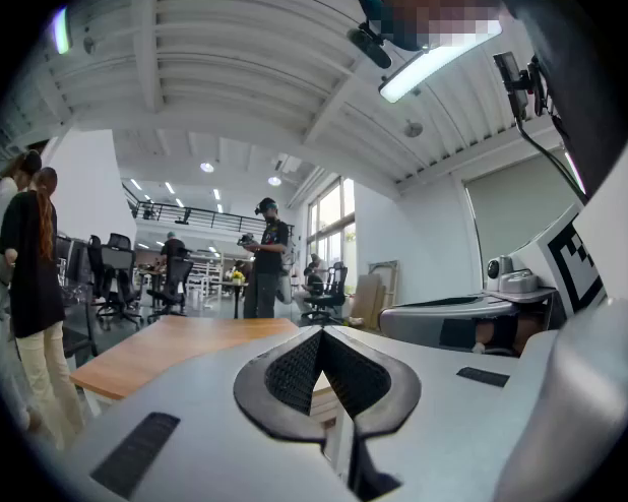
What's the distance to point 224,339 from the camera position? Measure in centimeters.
70.7 cm
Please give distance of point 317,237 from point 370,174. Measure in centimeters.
370.8 cm
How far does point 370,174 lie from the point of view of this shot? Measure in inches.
88.2 in
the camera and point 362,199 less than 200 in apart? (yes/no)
yes
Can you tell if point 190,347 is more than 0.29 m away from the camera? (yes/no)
yes
